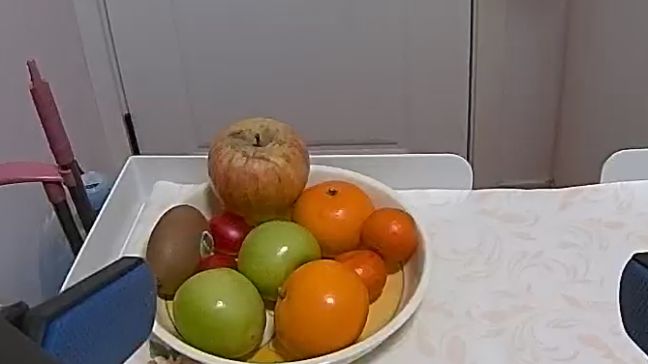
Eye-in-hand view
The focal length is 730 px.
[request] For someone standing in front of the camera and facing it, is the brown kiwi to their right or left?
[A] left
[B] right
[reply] [B] right
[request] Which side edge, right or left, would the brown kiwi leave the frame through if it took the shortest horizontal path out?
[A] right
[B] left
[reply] [B] left
